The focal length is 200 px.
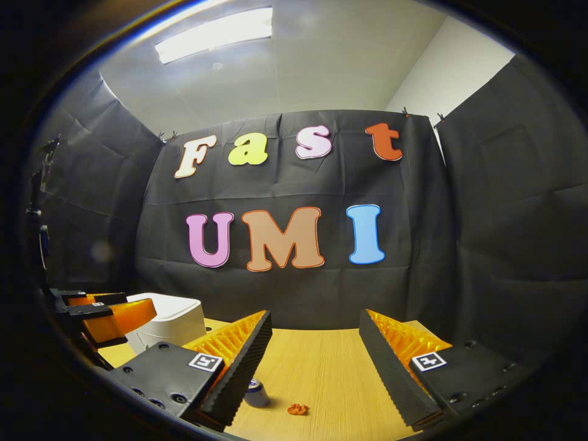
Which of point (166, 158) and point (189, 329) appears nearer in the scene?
point (189, 329)

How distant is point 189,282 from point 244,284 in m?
0.317

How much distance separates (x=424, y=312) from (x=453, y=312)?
0.188 metres

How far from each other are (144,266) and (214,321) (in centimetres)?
59.4

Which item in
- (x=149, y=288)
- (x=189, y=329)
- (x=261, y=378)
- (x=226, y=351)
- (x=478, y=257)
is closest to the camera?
(x=226, y=351)

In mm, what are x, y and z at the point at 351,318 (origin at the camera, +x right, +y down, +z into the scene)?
(246, 477, 750)

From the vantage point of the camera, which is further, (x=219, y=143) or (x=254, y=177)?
(x=219, y=143)

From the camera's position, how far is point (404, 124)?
1.008 metres

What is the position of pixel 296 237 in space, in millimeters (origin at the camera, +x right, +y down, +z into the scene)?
(10, 80, 858)

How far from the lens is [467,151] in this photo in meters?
0.707

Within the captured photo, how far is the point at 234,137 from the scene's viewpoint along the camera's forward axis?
113.5 cm

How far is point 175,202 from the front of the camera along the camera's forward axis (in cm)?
103.1

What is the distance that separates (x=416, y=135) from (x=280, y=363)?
143.4 centimetres

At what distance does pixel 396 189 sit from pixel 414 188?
0.095 meters

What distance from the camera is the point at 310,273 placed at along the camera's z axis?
820mm

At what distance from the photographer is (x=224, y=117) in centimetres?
195.0

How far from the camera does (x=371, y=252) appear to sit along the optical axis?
79.5 cm

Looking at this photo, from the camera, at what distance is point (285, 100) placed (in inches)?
71.03

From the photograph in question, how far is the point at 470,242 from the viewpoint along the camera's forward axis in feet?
2.177

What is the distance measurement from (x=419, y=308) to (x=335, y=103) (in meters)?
2.222

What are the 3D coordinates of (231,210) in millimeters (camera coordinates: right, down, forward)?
(-304, -61, 946)

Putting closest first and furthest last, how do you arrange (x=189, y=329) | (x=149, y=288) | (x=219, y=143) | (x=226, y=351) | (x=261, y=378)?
(x=226, y=351), (x=189, y=329), (x=261, y=378), (x=149, y=288), (x=219, y=143)

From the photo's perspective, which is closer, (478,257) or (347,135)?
(478,257)
